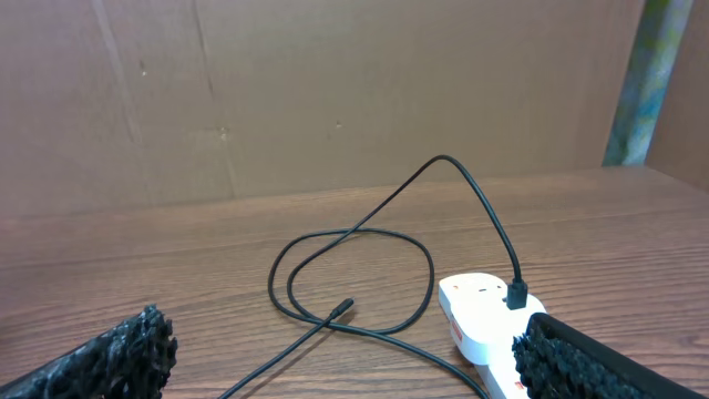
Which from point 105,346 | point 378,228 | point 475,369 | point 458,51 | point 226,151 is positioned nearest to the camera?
point 105,346

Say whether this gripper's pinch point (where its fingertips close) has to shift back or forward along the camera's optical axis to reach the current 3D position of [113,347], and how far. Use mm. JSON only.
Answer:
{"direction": "back", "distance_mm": 23}

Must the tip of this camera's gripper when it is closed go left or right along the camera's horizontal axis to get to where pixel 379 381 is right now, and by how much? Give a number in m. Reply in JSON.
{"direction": "right", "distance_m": 0.023}

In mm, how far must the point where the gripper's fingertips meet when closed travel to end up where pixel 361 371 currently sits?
228

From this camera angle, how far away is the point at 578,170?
0.633 m

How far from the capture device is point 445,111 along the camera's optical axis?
0.595 meters

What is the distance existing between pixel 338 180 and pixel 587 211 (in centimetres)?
38.3

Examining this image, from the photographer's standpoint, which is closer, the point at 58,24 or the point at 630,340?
the point at 630,340

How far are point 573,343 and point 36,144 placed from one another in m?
0.771

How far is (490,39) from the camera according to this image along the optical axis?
1.812 feet

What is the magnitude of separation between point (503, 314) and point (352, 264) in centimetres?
20.2

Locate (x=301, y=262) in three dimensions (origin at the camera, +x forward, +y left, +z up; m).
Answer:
(0.443, 0.061, -0.079)

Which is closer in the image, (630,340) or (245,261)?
(630,340)

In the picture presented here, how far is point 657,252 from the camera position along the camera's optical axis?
406 millimetres

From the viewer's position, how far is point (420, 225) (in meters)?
0.501

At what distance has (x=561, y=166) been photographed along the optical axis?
0.643 metres

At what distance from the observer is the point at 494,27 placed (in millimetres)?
546

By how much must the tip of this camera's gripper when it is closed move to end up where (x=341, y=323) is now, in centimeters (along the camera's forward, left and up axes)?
(25.1, 0.9, -8.6)

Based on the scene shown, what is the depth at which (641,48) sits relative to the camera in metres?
0.567

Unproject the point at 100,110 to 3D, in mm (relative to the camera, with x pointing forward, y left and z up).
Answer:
(570, 402, 140)

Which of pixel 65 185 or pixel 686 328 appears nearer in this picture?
pixel 686 328

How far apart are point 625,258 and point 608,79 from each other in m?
0.340

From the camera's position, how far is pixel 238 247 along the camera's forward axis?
485 mm

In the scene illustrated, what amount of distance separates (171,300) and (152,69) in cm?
36.5

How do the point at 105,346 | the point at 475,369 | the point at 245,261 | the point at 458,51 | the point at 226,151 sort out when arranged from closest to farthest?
the point at 105,346 < the point at 475,369 < the point at 245,261 < the point at 458,51 < the point at 226,151

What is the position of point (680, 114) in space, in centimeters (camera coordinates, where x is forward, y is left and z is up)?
(56.1, -51.8, 13.1)

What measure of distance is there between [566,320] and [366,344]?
184 mm
